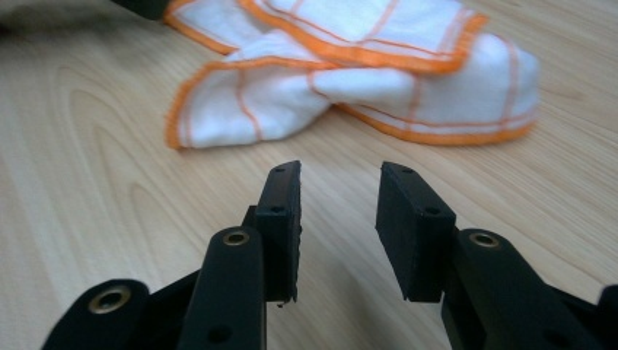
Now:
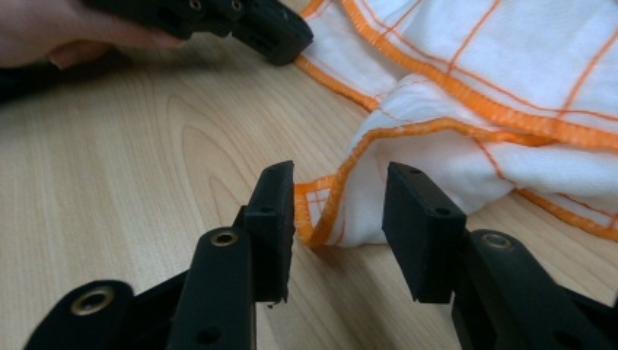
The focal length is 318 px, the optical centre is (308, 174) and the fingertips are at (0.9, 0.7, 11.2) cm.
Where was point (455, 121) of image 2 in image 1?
[277, 58]
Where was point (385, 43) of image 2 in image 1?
[252, 4]
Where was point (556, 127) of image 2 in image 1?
[356, 53]
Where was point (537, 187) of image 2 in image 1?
[346, 101]
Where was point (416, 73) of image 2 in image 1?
[275, 27]
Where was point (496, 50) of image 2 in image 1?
[323, 3]
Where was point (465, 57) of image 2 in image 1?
[302, 9]
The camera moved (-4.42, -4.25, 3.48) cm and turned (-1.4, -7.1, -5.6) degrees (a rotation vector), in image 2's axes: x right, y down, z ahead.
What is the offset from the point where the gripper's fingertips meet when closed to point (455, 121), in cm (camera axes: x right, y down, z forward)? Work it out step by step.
Same point in image 1: (277, 58)
Lens distortion: small
Without the rotation = (277, 58) rotated by (1.4, 7.1, 5.6) degrees = (328, 49)
Parallax in x = 328 - 455 = -127 px
Pixels from centre = 328 - 308 = 20 px
Depth = (focal length * move right - pixels from centre * move ahead) / parallax = (318 * (-4.42) - 20 * 3.48) / (-127) = (-1405.56 - 69.6) / (-127) = -1475.16 / (-127) = 11.6 cm
Right of the camera = (x - centre x) * depth / focal length = (455 - 308) * 11.6 / 318 = 5.4 cm
Down from the camera = (y - centre y) * depth / focal length = (121 - 174) * 11.6 / 318 = -1.9 cm
From the fingertips = (right, down, depth) - fingertips = (5.4, -1.9, 11.6) - (0.9, 0.7, 11.2) = (4.5, -2.6, 0.4) cm
Between the fingers? no
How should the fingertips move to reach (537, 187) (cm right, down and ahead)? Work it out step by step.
Same point in image 1: (346, 101)
Lens distortion: small
Without the rotation = (346, 101) rotated by (1.4, 7.1, 5.6) degrees = (395, 97)
Parallax in x = 395 - 537 = -142 px
Pixels from centre = 395 - 308 = 87 px
Depth = (focal length * move right - pixels from centre * move ahead) / parallax = (318 * (-4.42) - 87 * 3.48) / (-142) = (-1405.56 - 302.76) / (-142) = -1708.32 / (-142) = 12.0 cm
Right of the camera = (x - centre x) * depth / focal length = (537 - 308) * 12.0 / 318 = 8.6 cm
Down from the camera = (y - centre y) * depth / focal length = (187 - 174) * 12.0 / 318 = 0.5 cm
From the fingertips = (right, down, depth) - fingertips = (8.6, 0.5, 12.0) - (0.9, 0.7, 11.2) = (7.7, -0.2, 0.8) cm
Between the fingers? no
